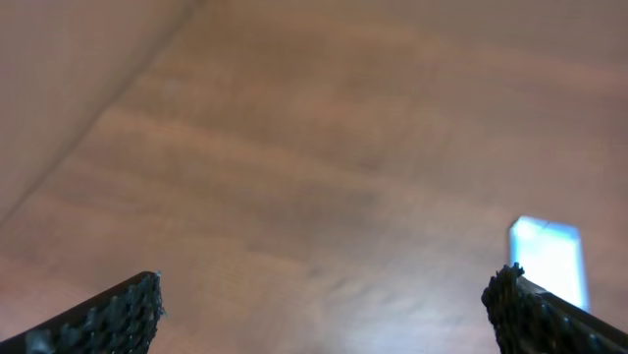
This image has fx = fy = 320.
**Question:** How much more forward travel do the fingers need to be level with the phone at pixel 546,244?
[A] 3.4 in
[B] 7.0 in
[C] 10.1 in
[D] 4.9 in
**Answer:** [C]

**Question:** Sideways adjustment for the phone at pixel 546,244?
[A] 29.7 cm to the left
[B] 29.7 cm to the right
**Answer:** [B]

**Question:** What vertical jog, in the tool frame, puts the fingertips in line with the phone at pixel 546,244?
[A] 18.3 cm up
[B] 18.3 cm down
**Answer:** [B]

